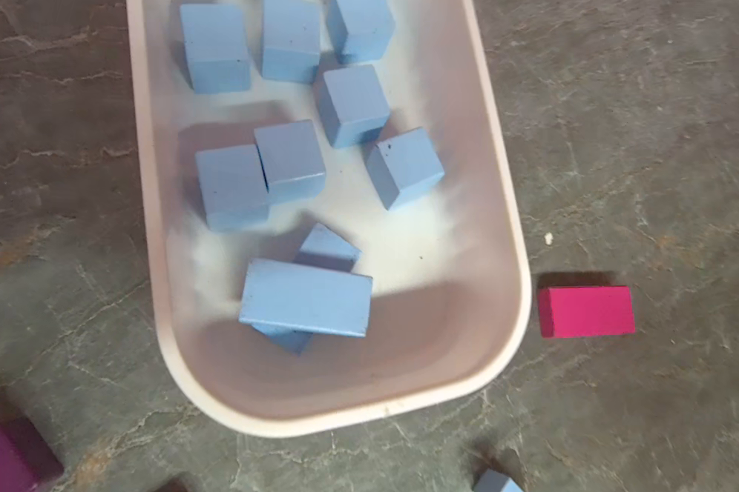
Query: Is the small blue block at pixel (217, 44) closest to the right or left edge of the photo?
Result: left
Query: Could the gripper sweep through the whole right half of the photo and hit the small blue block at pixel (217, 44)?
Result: no
